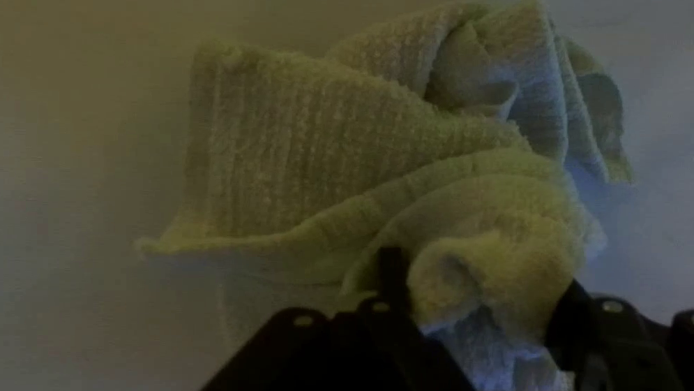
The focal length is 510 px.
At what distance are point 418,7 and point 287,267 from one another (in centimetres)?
10.2

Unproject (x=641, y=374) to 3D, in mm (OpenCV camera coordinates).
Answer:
(54, 33, 90)

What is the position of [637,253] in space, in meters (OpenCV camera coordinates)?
(0.115, 0.023, 0.196)

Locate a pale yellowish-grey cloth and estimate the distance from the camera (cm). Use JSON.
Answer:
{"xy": [317, 157], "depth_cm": 16.2}

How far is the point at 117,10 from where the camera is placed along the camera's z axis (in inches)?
7.49

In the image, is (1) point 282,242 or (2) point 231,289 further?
(2) point 231,289

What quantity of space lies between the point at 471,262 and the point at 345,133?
5.5 cm

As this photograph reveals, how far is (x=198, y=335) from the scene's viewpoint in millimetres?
215

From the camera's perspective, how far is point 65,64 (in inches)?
7.70

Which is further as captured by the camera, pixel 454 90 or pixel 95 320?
pixel 95 320

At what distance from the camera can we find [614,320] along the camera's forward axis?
0.116m

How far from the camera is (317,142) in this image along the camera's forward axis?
160 millimetres

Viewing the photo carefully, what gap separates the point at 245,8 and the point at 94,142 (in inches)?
3.04

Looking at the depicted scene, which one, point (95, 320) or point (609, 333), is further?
point (95, 320)

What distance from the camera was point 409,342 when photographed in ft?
0.333

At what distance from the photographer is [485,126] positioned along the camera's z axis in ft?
0.521

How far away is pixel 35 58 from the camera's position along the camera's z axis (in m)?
0.196

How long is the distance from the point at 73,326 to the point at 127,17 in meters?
0.126
